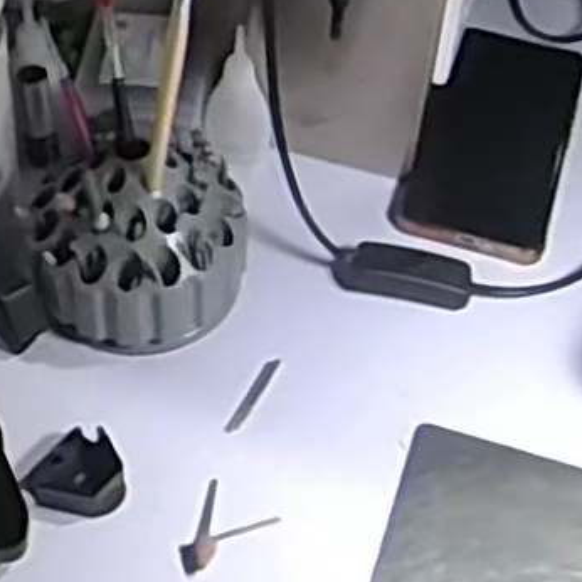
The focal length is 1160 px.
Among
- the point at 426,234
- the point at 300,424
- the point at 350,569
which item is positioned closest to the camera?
the point at 350,569

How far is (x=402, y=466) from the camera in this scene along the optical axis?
1.707 feet

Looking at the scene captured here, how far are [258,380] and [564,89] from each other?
26.7cm

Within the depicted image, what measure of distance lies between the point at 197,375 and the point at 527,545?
165 millimetres

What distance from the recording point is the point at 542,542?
502 millimetres

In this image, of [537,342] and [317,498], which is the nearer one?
[317,498]

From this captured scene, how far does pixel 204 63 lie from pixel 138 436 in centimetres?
20.8

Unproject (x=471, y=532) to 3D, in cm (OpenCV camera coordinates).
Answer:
(7.8, 10.4, 50.4)

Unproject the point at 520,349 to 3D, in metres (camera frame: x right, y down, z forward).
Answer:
(0.113, 0.029, 0.578)

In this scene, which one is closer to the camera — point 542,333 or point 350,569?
point 350,569

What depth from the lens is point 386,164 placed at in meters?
0.623

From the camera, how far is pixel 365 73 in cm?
58.8

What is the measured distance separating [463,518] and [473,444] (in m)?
0.040

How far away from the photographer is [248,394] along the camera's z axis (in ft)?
1.779

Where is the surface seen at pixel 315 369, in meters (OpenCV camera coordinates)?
(0.012, 0.037, 0.555)

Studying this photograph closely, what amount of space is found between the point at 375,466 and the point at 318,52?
0.210 metres

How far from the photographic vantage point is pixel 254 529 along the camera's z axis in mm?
499

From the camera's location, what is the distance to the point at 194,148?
0.531 meters

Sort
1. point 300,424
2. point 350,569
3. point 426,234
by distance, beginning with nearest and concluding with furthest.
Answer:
1. point 350,569
2. point 300,424
3. point 426,234

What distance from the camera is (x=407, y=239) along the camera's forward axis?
60.0cm

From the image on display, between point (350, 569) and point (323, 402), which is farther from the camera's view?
point (323, 402)

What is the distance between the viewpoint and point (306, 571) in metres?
0.485

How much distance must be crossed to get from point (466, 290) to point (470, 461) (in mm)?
93
